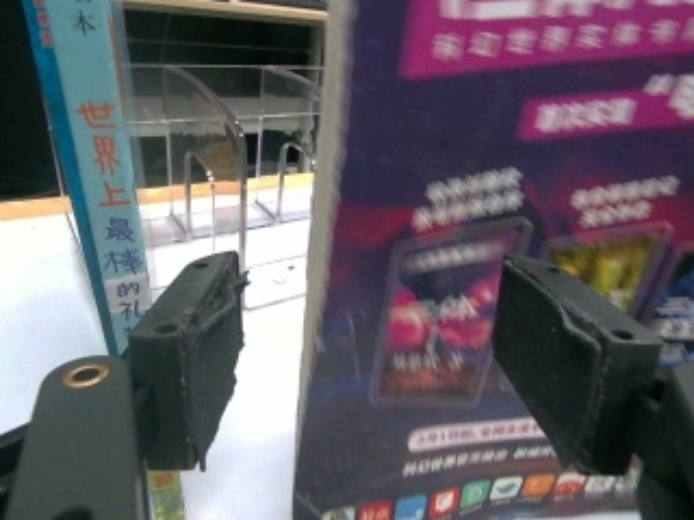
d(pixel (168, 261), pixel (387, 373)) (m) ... 0.240
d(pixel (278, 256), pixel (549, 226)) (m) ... 0.252
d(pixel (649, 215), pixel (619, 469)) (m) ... 0.096
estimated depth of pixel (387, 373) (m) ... 0.144
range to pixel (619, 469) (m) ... 0.075
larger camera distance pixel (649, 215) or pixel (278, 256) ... pixel (278, 256)
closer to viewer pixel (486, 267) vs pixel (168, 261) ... pixel (486, 267)
